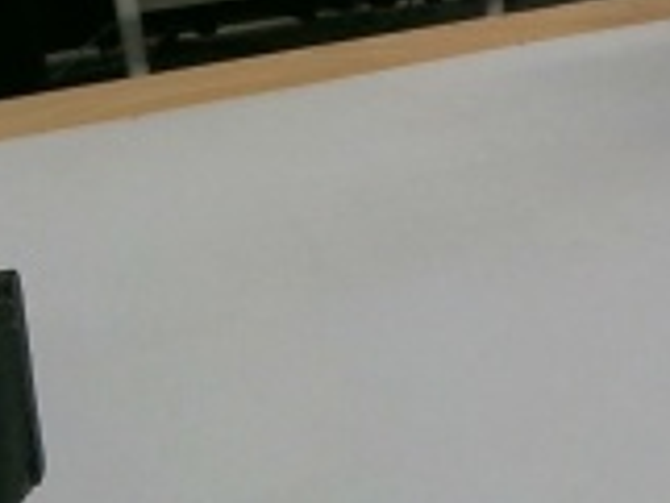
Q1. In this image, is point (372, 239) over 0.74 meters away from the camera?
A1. nope

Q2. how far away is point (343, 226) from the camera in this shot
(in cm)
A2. 32.2 centimeters

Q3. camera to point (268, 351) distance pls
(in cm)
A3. 26.6 centimeters

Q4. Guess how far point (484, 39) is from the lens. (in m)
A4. 0.529 meters

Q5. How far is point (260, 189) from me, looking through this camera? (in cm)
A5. 34.8 centimeters

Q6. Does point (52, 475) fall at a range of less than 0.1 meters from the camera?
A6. nope

